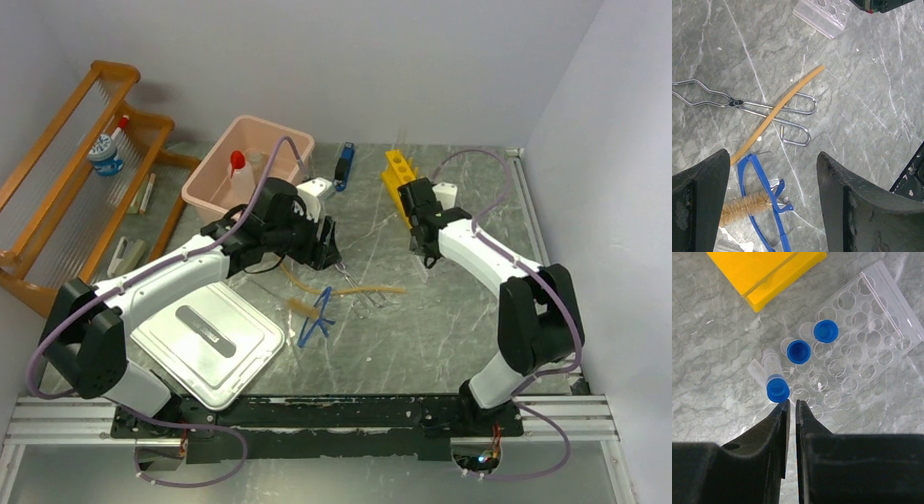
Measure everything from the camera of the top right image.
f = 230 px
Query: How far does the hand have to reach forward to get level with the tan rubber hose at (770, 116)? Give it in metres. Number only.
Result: 0.126
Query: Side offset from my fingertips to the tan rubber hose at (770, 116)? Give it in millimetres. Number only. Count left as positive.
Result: +11
